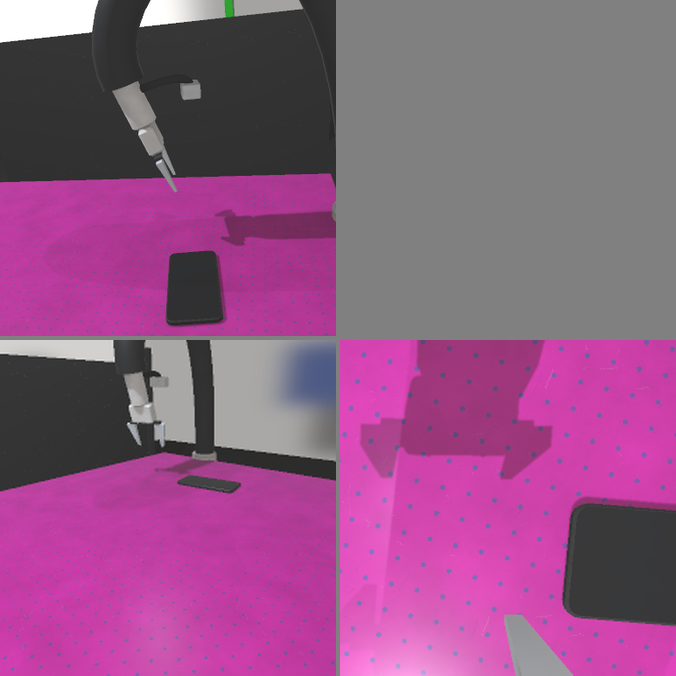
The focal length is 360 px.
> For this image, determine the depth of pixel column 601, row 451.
10.4 in.
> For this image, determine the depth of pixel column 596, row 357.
10.4 in.
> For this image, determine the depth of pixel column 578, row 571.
9.9 in.
